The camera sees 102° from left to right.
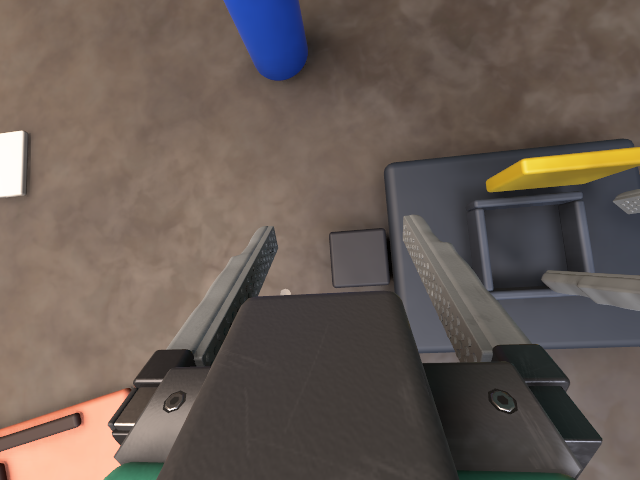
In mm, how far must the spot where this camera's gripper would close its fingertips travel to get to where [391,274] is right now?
151

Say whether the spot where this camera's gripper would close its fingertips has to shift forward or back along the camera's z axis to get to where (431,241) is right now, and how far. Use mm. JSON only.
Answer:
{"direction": "back", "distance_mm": 42}

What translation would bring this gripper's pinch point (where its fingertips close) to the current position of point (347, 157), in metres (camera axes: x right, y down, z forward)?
(0.021, -0.093, 0.143)

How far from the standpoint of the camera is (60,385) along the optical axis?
0.328 m

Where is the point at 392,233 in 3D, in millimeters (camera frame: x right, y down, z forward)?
(75, -7, 272)

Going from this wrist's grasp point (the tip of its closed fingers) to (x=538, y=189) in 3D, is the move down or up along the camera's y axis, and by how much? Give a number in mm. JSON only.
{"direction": "up", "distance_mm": 45}

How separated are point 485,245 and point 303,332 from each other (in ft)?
0.810

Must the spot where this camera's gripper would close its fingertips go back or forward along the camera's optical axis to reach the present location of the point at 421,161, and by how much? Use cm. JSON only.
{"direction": "forward", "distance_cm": 10.4}

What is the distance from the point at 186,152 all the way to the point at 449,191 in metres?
0.316

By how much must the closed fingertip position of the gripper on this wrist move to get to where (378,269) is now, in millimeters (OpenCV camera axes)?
(49, 35, 101)

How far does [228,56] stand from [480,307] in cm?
40.1

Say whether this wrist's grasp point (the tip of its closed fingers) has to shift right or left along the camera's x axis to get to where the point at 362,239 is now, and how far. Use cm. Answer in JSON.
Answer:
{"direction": "right", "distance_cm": 3.3}

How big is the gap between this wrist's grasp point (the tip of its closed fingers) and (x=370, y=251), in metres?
0.113

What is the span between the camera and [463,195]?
0.263m

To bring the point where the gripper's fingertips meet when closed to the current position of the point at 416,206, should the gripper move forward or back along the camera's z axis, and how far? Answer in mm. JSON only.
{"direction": "forward", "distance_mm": 99}

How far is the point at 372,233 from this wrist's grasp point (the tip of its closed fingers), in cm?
11.3

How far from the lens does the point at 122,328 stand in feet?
1.065

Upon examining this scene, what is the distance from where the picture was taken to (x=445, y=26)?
0.311 meters

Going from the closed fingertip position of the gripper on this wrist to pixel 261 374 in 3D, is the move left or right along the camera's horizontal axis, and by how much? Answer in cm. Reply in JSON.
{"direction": "left", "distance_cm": 2.0}

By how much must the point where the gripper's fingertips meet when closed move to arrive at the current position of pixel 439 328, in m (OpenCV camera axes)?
(0.105, 0.091, 0.087)
